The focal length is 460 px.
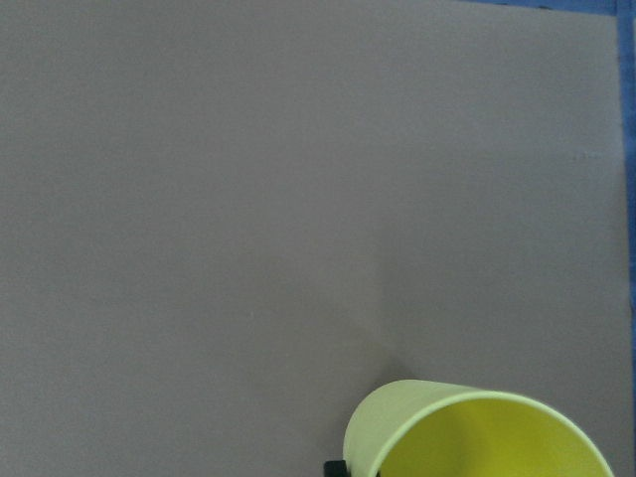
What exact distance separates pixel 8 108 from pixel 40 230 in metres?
0.054

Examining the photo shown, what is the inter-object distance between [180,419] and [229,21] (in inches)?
7.07

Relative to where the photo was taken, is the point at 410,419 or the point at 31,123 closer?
the point at 410,419

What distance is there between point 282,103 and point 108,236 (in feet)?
0.319

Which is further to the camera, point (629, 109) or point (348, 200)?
point (629, 109)

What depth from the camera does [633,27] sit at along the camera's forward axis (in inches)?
9.57

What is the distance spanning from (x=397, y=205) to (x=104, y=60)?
14.7 cm

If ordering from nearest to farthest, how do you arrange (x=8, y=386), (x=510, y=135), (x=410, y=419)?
(x=410, y=419) → (x=8, y=386) → (x=510, y=135)

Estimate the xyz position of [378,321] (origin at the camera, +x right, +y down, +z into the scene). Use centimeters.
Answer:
(2.7, 3.7, 21.3)

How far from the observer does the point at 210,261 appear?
0.670ft

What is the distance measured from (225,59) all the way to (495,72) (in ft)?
0.434

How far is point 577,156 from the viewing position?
233 mm

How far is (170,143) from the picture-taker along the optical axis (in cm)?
20.6

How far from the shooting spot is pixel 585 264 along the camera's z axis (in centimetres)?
22.9

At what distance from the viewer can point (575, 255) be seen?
22.9 centimetres

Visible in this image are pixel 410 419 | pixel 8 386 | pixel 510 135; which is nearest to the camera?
pixel 410 419

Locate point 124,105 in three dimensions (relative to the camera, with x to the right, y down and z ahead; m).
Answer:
(-0.086, -0.060, 0.204)

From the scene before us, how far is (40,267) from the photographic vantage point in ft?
0.638

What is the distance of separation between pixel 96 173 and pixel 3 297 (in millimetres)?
64

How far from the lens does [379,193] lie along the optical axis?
0.713 feet

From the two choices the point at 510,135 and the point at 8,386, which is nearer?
the point at 8,386

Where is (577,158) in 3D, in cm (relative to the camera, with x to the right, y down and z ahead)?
(13.1, -4.2, 23.3)

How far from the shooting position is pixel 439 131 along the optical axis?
0.224 metres
